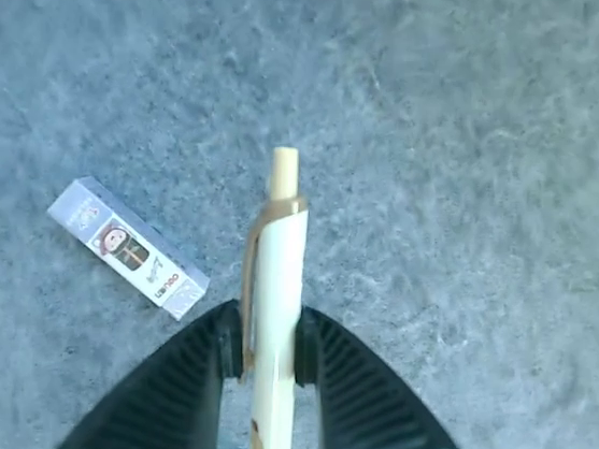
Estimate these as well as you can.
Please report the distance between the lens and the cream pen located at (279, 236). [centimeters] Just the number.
11.0
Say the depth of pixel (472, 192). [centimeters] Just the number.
19.7
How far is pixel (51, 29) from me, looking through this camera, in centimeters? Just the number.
17.8
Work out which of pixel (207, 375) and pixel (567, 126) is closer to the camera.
pixel (207, 375)
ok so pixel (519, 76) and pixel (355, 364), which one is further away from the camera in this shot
pixel (519, 76)
